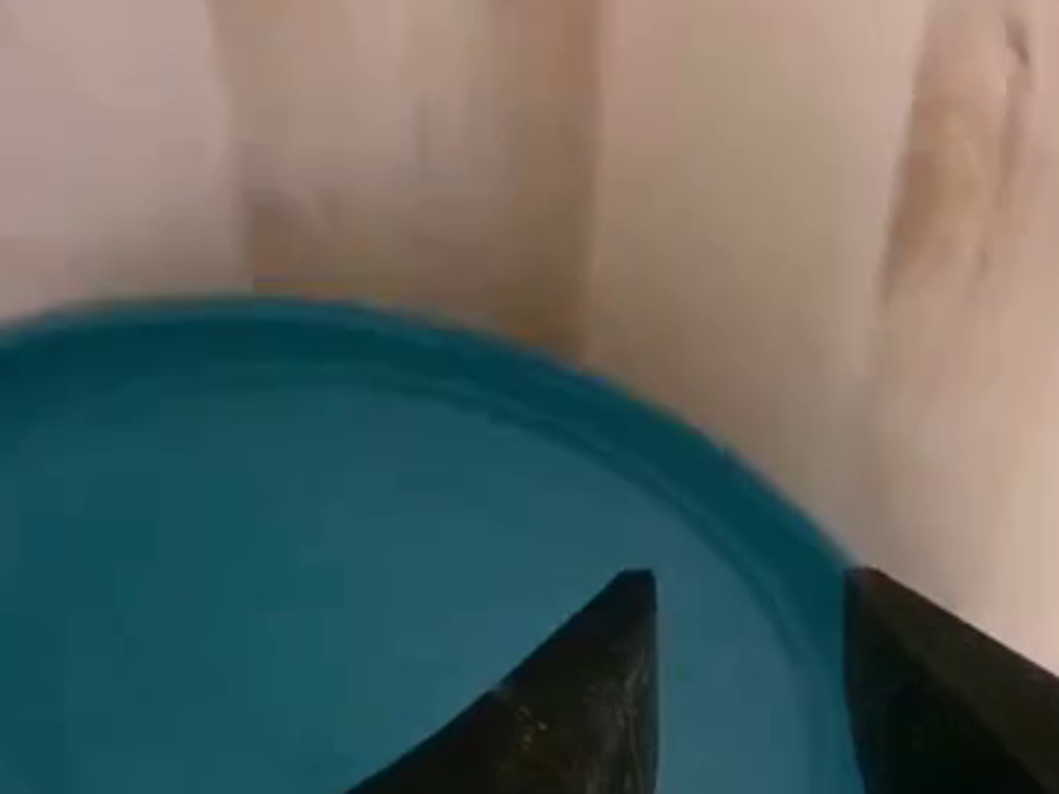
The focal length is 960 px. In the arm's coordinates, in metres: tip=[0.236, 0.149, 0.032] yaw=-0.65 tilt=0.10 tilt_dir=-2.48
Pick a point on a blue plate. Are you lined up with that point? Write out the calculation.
Blue plate: pixel (157, 551)
Where the gripper would land: (750, 476)
Error right in the picture ≈ -0.091 m
Error up in the picture ≈ -0.015 m
Picture right, in the arm's axes = (cos(yaw), sin(yaw)) = (cos(-0.65), sin(-0.65)) = (0.796, -0.605)
Picture up, in the arm's axes = (-sin(yaw), cos(yaw)) = (0.605, 0.796)
Move = error right * picture right + error up * picture up = -0.091 * (0.796, -0.605) + (-0.015) * (0.605, 0.796) = (-0.082, 0.043) m
Target = tip + move = (0.236, 0.149) + (-0.082, 0.043) = (0.154, 0.192) m
Length of the move = sqrt((-0.082)^2 + 0.043^2) = 0.093 m
Lined up (within 0.02 m)? 0.093 >= 0.02, so no
